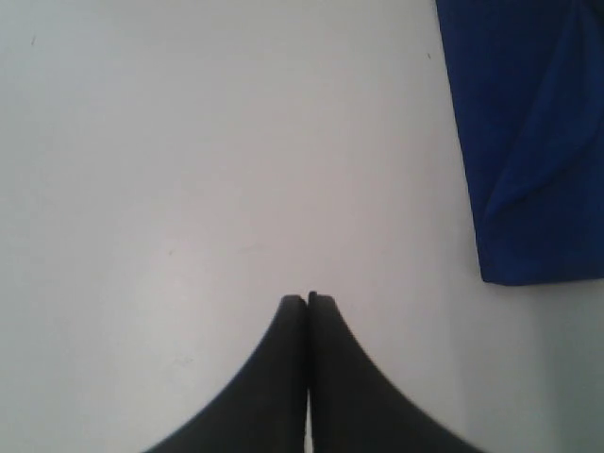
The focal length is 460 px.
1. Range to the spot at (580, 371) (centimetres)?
33.4cm
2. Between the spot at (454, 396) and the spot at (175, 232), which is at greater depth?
the spot at (175, 232)
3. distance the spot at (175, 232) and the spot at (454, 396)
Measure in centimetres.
24.8cm
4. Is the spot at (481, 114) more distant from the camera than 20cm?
yes
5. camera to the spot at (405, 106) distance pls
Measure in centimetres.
40.9cm
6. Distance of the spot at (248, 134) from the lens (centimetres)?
41.0cm
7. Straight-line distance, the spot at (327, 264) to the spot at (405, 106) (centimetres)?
15.7cm
